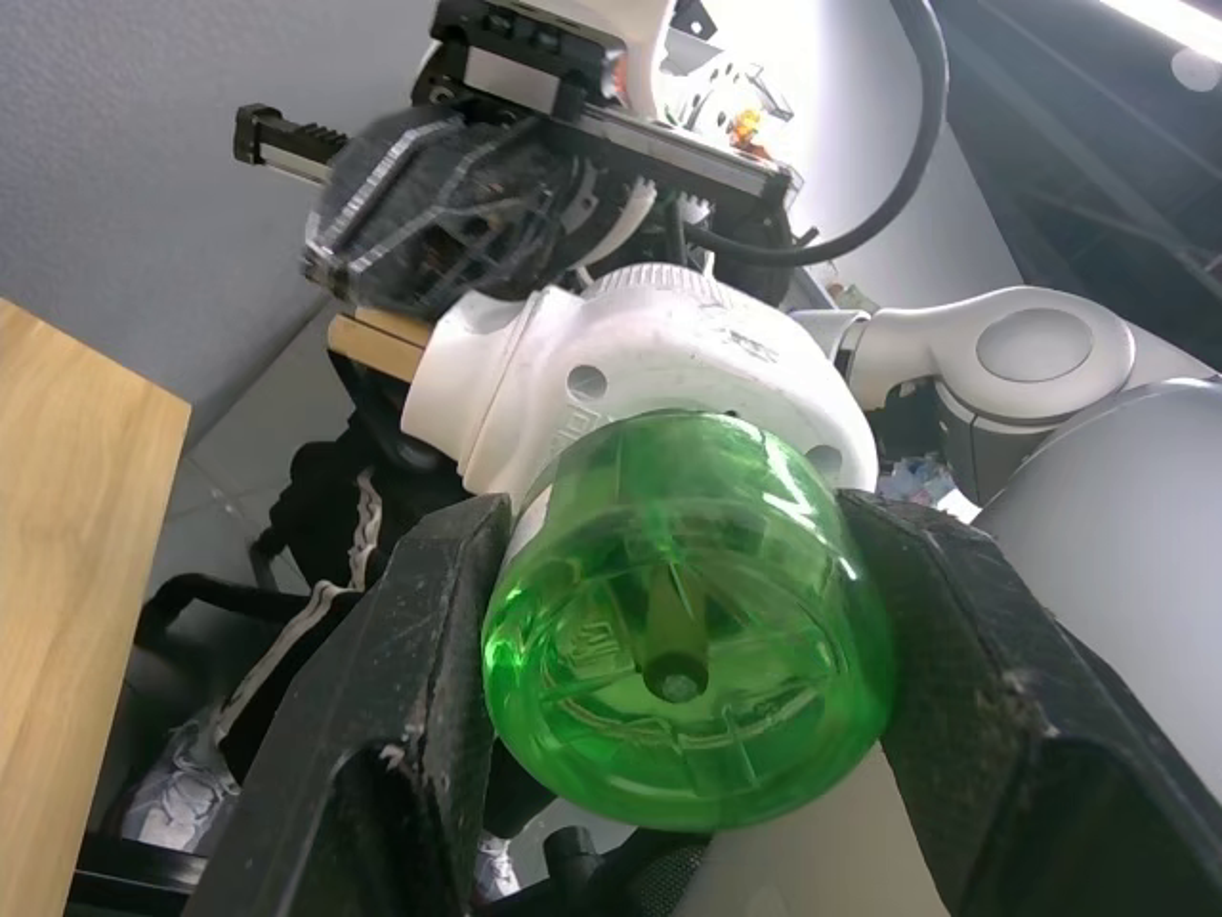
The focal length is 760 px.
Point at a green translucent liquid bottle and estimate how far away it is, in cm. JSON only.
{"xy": [690, 669], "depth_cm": 7.5}
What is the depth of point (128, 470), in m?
0.438
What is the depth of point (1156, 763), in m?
0.058
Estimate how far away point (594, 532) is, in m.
0.074
